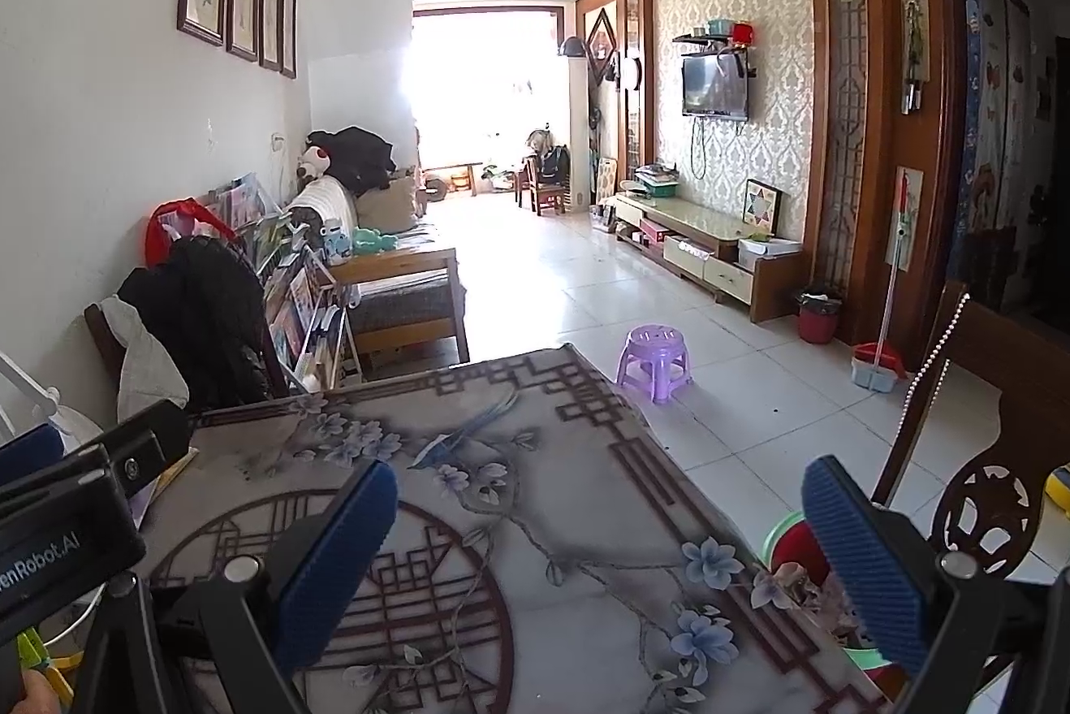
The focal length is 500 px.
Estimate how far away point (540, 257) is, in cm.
372.1
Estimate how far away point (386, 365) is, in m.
2.172
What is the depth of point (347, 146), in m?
2.991
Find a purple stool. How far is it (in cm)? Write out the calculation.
Position in the image: (655, 357)
Endpoints: (649, 386), (668, 326)
Apparent size = sqrt((668 - 649)^2 + (386 - 326)^2) = 63 px
True size: about 26.2 cm
Distance = focal length * true size / apparent size = 500 * 26.2 / 63 = 207.9 cm
